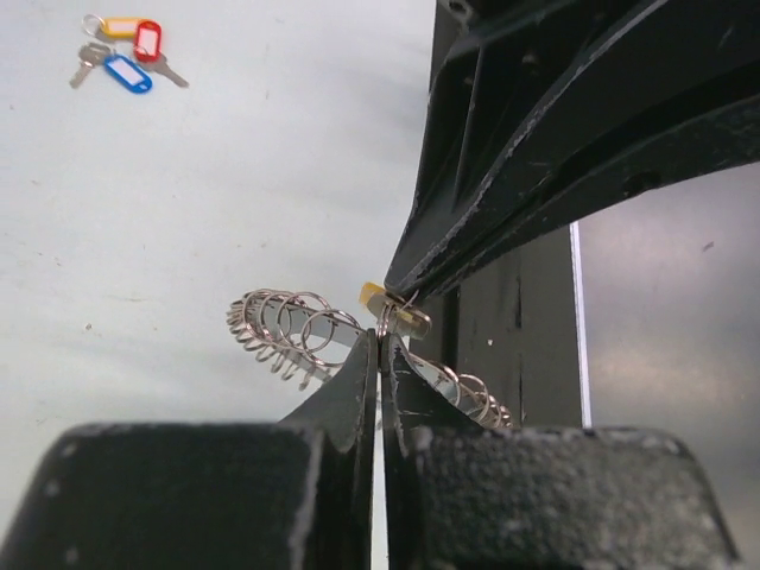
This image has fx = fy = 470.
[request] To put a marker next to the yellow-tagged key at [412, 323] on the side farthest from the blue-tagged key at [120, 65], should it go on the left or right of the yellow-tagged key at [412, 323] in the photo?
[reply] right
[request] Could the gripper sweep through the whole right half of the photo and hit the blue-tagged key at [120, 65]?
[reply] no
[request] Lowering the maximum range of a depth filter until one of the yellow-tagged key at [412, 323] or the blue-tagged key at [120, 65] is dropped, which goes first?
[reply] the blue-tagged key
